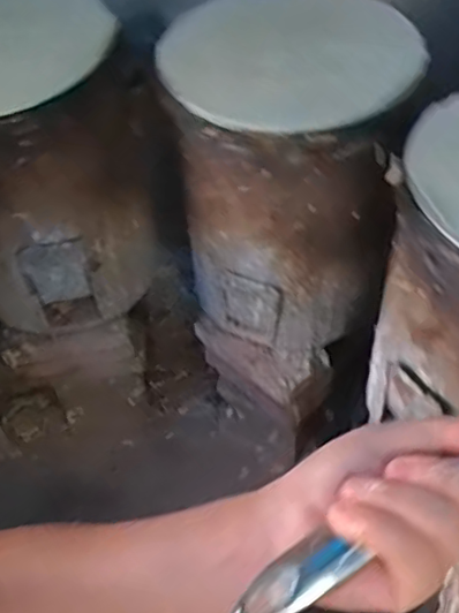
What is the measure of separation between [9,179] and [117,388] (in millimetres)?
648

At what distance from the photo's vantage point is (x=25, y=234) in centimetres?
120.1

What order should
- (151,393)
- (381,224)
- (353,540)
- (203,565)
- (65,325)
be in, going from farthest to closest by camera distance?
(151,393)
(65,325)
(381,224)
(203,565)
(353,540)

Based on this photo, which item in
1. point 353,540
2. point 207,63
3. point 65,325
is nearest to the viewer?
point 353,540

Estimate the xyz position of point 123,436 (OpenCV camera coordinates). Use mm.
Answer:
(-255, 313, 1705)

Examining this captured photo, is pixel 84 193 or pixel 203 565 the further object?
pixel 84 193

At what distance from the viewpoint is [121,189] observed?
1194 mm

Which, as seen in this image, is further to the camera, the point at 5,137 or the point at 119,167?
the point at 119,167

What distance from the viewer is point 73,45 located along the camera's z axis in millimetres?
1156

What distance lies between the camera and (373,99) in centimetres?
101.0

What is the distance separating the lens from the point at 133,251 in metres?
1.311

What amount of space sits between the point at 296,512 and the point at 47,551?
5.45 inches

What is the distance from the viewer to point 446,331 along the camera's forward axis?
897 mm

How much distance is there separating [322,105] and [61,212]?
0.473 m

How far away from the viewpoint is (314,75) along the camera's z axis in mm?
1004

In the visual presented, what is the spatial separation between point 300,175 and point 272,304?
1.020 ft

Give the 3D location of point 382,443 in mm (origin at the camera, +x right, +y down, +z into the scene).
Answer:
(69, 62, 323)

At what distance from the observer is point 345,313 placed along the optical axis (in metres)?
1.276

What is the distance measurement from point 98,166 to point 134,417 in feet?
2.705

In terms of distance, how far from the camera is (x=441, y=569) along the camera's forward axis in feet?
1.000

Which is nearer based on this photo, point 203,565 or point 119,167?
point 203,565

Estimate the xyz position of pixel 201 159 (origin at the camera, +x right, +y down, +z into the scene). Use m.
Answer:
(-0.041, -0.212, 1.010)

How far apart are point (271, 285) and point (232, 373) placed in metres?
0.321
